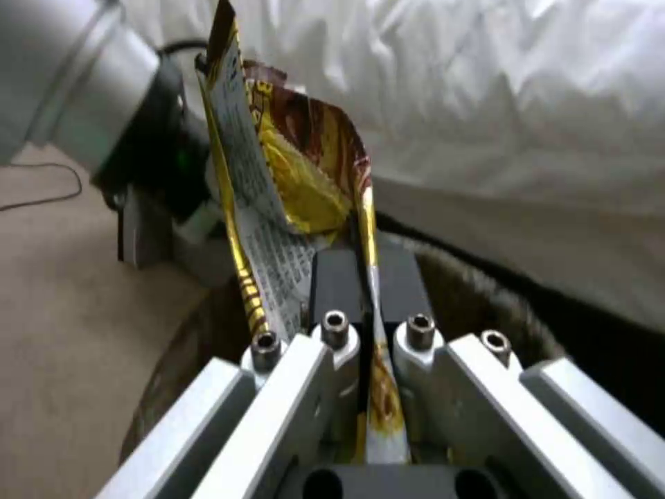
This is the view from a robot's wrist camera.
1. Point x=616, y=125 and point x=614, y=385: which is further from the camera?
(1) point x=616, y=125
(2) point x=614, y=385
2
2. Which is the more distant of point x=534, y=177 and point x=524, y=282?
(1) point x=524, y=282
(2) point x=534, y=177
1
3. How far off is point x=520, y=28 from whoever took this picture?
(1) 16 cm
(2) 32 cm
2
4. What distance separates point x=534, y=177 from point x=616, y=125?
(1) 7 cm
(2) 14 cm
1
